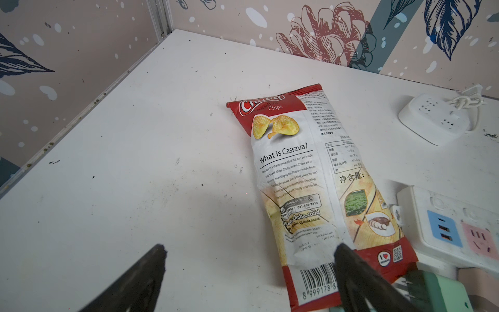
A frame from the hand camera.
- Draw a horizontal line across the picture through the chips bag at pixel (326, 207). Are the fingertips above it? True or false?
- False.
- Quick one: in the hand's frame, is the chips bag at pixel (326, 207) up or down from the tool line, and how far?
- Move 68 millimeters down.
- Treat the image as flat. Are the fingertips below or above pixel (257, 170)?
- In the image, the fingertips are below pixel (257, 170).
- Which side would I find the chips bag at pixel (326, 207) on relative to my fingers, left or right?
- Should be right.
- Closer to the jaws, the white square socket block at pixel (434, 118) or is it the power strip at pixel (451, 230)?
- The power strip is closer.
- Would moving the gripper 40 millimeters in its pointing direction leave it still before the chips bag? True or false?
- True.
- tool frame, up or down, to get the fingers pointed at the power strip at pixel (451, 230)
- Move the gripper down.
